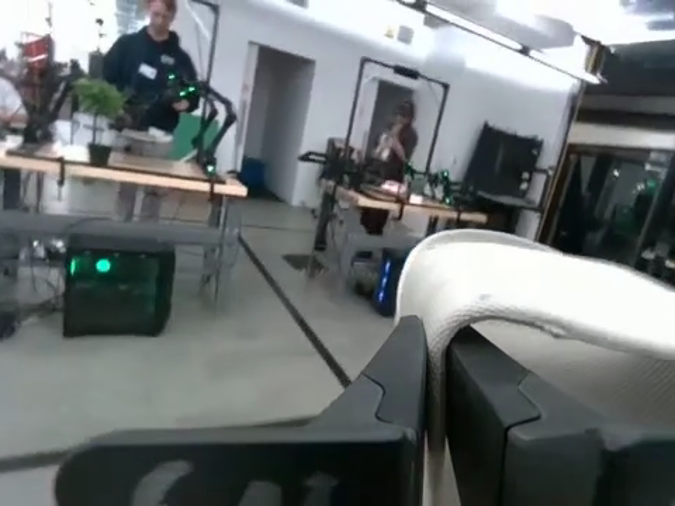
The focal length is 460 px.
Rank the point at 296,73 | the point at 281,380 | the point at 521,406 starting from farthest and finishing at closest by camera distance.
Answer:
1. the point at 296,73
2. the point at 281,380
3. the point at 521,406

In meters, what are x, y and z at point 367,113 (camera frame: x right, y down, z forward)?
(0.268, -1.193, 3.890)

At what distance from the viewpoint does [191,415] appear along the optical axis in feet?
6.596

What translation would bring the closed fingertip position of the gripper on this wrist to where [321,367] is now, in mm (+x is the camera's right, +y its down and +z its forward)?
(-105, 621, 2458)

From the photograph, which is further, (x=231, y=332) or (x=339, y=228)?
(x=339, y=228)

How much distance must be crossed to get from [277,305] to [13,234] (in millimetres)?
1547

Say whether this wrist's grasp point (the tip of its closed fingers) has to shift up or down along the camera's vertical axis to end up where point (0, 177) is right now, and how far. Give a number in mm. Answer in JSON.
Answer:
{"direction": "up", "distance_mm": 402}

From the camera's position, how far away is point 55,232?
2517 millimetres

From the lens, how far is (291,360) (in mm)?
2587

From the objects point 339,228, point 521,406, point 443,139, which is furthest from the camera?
point 443,139

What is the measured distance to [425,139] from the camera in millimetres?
4160

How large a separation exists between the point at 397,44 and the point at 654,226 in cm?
329.5

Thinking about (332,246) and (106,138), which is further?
(332,246)

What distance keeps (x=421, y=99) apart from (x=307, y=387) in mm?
2818

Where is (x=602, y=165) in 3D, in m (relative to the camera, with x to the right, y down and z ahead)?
(3.005, -1.000, 4.857)

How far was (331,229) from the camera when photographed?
3.837 metres

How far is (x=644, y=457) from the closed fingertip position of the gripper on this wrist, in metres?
0.075

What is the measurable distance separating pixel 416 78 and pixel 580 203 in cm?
261.8

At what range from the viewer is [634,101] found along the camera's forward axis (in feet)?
14.946

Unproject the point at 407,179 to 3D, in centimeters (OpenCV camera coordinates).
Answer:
(58.1, -60.7, 372.2)

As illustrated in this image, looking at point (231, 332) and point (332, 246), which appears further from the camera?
point (332, 246)

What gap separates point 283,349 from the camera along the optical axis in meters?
2.701

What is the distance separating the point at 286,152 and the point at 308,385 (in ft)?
12.658

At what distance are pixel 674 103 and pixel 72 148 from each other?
517.9 cm

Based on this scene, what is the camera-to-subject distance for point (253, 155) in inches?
228.10

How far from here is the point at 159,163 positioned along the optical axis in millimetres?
2893

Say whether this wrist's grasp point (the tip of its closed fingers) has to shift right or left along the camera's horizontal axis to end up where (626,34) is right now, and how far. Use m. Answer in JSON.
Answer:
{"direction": "right", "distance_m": 2.504}
